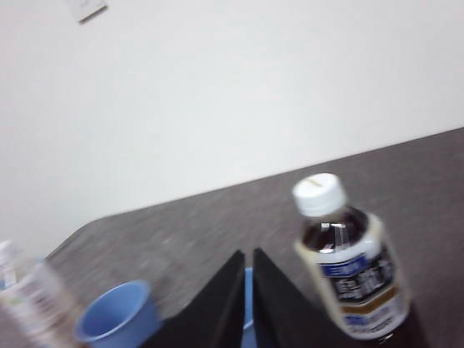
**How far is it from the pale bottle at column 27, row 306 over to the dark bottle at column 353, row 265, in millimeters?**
Best guess: 380 mm.

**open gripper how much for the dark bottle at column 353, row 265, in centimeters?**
It's about 5.5 cm across.

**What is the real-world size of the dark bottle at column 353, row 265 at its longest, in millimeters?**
124 mm or so.

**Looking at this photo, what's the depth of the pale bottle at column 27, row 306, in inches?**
16.8 in, roughly.

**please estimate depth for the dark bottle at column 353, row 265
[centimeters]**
The dark bottle at column 353, row 265 sits about 23.8 cm away.

